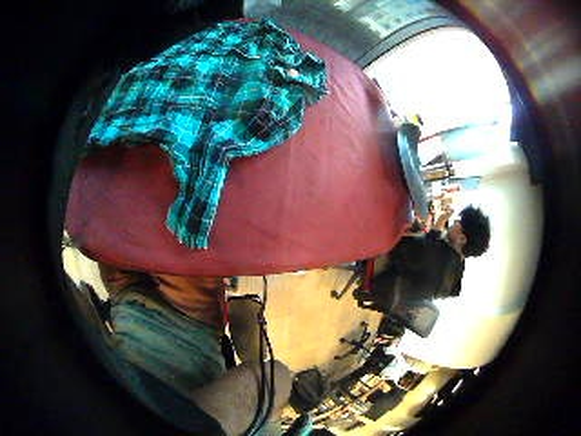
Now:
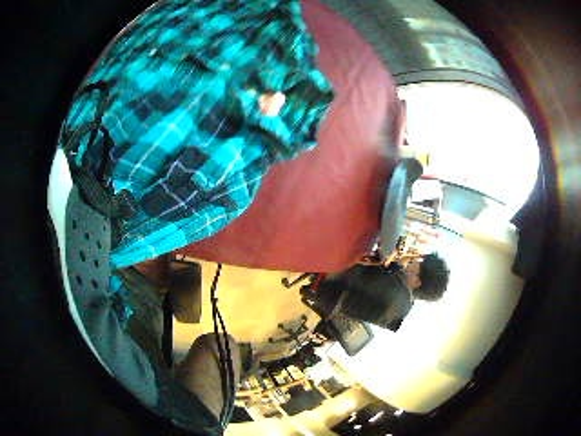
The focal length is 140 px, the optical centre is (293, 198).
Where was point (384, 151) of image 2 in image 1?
[380, 128]
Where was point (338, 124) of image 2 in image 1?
[336, 117]
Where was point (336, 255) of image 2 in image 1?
[380, 233]
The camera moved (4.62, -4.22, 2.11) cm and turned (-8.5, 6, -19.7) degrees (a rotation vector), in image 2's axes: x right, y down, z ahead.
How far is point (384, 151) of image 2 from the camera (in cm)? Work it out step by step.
In image 1: (380, 128)
Lens distortion: too large to triangulate
Estimated depth ≈ 37.0 cm
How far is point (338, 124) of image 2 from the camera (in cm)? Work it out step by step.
In image 1: (336, 117)
Lens distortion: too large to triangulate
Estimated depth ≈ 25.4 cm
